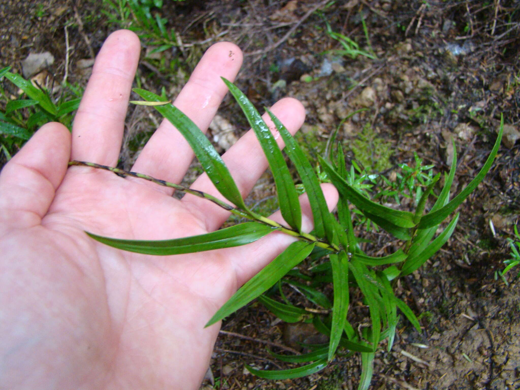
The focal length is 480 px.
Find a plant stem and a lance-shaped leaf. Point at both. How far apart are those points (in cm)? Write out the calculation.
Plant stem: pixel (216, 201), depth ~ 25.2 cm
Lance-shaped leaf: pixel (193, 241), depth ~ 23.2 cm
Gap across the image ~ 2.1 cm
Depth gap = 25.2 - 23.2 = 2.0 cm
Distance = sqrt(gap across the image**2 + depth gap**2) = sqrt(2.1**2 + 2.0**2) = 2.9 cm
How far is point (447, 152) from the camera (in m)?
0.33
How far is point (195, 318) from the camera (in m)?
0.25
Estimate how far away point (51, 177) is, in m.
0.26
